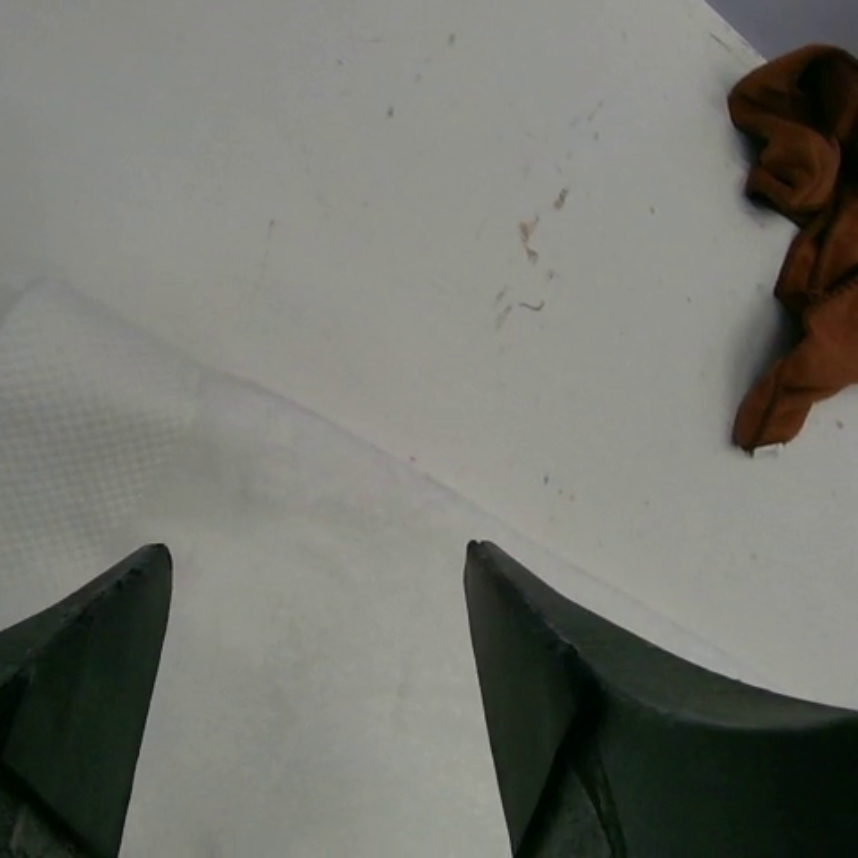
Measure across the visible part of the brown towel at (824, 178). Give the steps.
Physical span ≈ 20.5 cm
Endpoints: (824, 47), (824, 397)
Span in pixels = 397 − 47 = 350 px
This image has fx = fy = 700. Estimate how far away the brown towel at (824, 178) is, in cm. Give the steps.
Distance = focal length × physical span ÷ span in pixels = 700 × 20.5 ÷ 350 = 41.0 cm
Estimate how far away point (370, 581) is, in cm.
31.1
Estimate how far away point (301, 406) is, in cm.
30.7
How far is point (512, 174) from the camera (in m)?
0.37
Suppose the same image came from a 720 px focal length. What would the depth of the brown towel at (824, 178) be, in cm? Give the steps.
Distance = focal length × physical span ÷ span in pixels = 720 × 20.5 ÷ 350 = 42.2 cm
